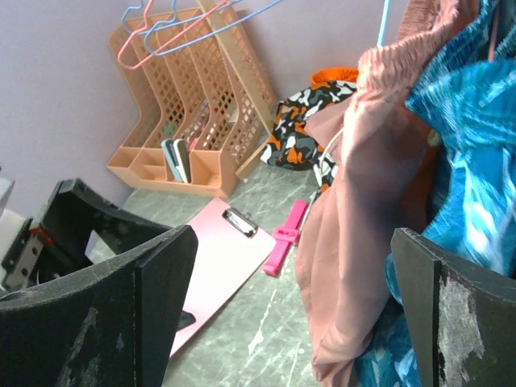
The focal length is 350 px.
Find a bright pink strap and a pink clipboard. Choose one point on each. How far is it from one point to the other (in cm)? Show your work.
Bright pink strap: at (285, 233), depth ≈ 67.6 cm
Pink clipboard: at (233, 254), depth ≈ 69.5 cm
Offset across the image ≈ 11.3 cm
Depth offset = 69.5 − 67.6 = 1.9 cm
Total distance = √(offset across the image² + depth offset²) = √(11.3² + 1.9²) = 11.5 cm
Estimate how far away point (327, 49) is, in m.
0.779
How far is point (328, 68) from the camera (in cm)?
81.2
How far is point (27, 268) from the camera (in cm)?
25.1
